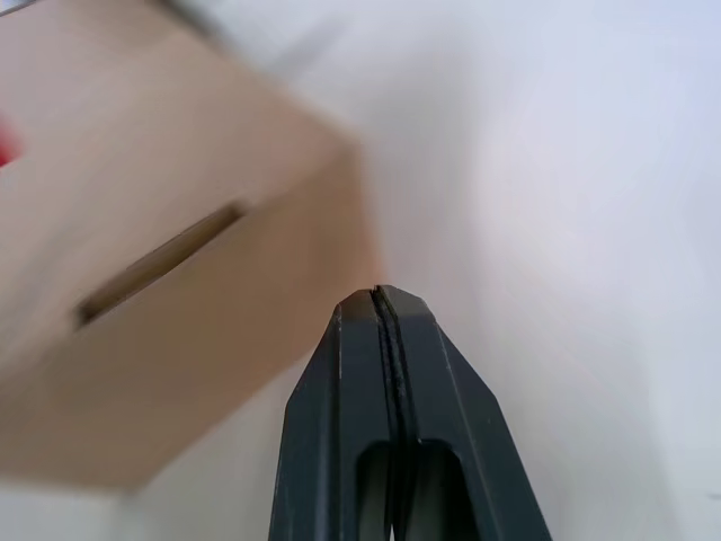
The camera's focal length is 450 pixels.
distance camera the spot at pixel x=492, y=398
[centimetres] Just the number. 6.5
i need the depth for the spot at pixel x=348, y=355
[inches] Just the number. 2.6
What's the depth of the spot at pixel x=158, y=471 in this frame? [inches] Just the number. 4.1
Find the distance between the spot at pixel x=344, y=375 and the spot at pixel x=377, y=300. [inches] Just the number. 0.9
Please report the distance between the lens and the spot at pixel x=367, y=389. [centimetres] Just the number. 6.1
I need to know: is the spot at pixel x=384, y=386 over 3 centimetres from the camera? yes
